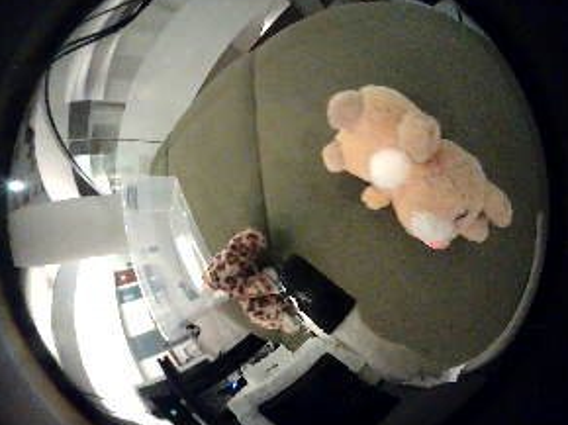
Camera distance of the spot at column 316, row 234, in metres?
I'd estimate 0.199m.

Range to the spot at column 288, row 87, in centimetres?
Depth: 18.7cm.

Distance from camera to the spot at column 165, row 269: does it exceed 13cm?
yes

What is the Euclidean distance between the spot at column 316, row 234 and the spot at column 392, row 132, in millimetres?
That's roughly 153mm.

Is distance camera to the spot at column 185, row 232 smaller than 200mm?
no

